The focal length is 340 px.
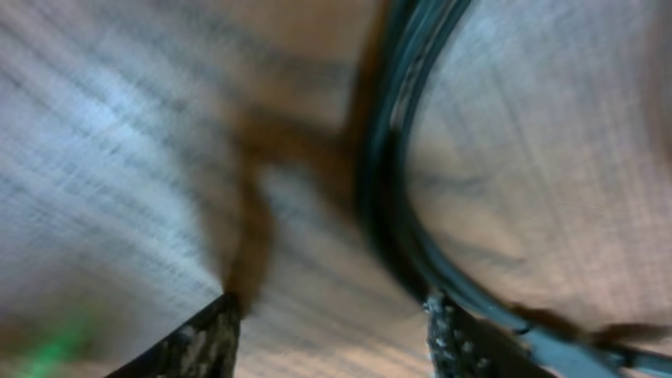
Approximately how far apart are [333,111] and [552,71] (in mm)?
45

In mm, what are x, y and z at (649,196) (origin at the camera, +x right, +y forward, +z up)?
(80, 87, -2)

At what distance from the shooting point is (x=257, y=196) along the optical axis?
78mm

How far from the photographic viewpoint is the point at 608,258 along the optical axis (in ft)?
0.319

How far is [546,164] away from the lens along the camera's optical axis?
0.260 feet

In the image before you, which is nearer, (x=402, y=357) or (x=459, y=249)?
(x=459, y=249)

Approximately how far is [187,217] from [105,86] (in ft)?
0.104

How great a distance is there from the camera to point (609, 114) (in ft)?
0.243

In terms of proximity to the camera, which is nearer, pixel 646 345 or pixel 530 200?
pixel 530 200

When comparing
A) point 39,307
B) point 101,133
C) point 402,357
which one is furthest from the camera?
point 402,357

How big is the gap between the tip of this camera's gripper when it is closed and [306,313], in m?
0.009

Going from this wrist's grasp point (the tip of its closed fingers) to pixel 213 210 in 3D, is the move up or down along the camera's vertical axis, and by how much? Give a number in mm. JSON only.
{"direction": "up", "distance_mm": 29}

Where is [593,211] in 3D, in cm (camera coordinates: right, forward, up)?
(6.7, 8.8, -0.6)

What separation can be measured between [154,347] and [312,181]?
0.044m

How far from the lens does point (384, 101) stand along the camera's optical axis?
68 millimetres

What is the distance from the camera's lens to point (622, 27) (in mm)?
65

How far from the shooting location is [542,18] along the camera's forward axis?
63mm

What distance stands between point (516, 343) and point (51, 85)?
0.142 m

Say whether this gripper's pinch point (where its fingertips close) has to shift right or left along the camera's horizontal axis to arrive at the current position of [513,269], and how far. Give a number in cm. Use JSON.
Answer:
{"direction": "right", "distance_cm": 5.1}

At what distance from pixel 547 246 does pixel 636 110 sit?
39mm

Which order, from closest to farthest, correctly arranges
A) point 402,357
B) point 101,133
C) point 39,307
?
1. point 101,133
2. point 39,307
3. point 402,357

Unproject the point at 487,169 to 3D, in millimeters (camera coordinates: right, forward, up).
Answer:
(35, 79, 5)

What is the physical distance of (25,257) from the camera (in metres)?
0.082

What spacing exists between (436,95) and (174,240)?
0.069 m

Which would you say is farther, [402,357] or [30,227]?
[402,357]

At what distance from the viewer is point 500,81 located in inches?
2.70

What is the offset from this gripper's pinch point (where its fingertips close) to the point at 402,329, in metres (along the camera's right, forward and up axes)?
(0.021, 0.011, -0.010)
